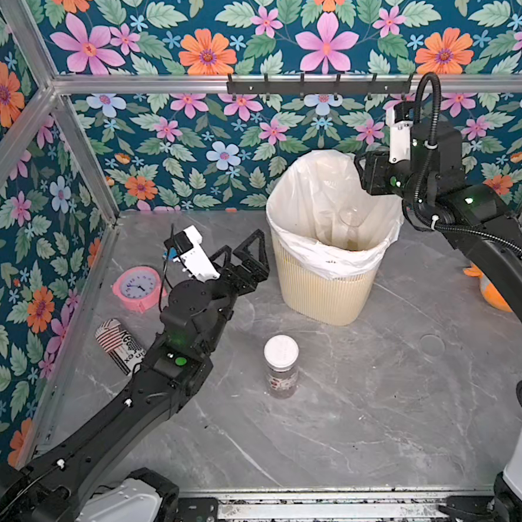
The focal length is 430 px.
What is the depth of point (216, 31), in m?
0.88
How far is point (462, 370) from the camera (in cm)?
93.8
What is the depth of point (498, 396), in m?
0.89
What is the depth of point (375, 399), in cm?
89.3
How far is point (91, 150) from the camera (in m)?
1.10
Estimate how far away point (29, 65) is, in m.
0.89
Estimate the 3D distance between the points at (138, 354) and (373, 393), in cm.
50.4
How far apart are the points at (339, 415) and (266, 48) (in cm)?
77.4
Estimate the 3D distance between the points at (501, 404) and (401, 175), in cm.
55.2
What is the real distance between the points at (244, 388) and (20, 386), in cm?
45.7
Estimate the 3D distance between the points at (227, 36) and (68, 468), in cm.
79.9
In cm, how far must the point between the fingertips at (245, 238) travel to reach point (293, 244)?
8.7
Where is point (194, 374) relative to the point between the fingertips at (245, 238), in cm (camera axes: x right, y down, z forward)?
-5.1, 19.2, -16.0
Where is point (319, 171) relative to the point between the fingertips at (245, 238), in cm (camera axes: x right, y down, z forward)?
13.9, -15.1, 18.2
